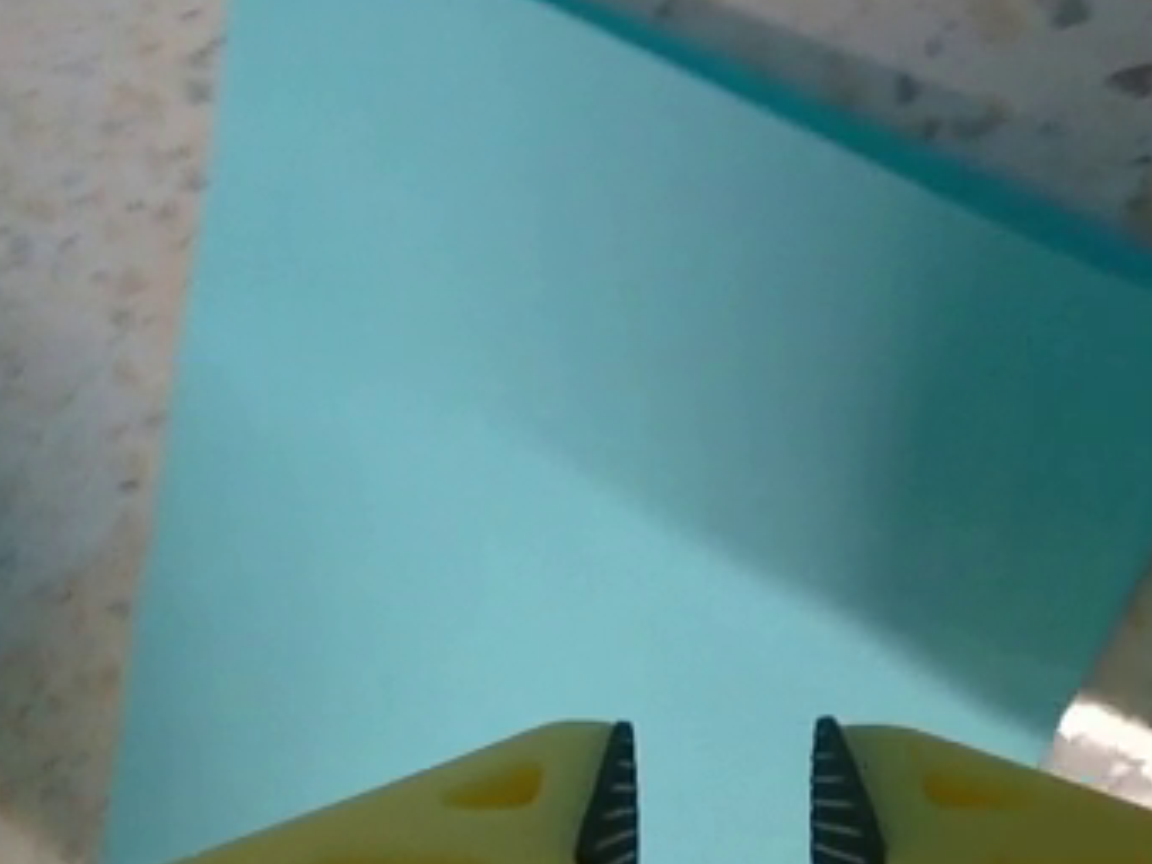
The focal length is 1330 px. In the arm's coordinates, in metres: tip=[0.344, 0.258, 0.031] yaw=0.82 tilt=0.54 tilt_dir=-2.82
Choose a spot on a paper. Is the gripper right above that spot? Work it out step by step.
Paper: pixel (635, 384)
Spot straight below the gripper: (839, 660)
Offset right in the image ≈ -0.019 m
Offset up in the image ≈ 0.022 m
Image right, in the arm's axes = (cos(yaw), sin(yaw)) = (cos(0.82), sin(0.82)) = (0.682, 0.731)
Image up, in the arm's axes = (-sin(yaw), cos(yaw)) = (-0.731, 0.682)
Move = offset right * image right + offset up * image up = -0.019 * (0.682, 0.731) + 0.022 * (-0.731, 0.682) = (-0.029, 0.001) m
Target = tip + move = (0.344, 0.258) + (-0.029, 0.001) = (0.315, 0.259) m
Distance to move = sqrt((-0.029)^2 + 0.001^2) = 0.029 m
Lined up (within 0.02 m)? 0.029 >= 0.02, so no
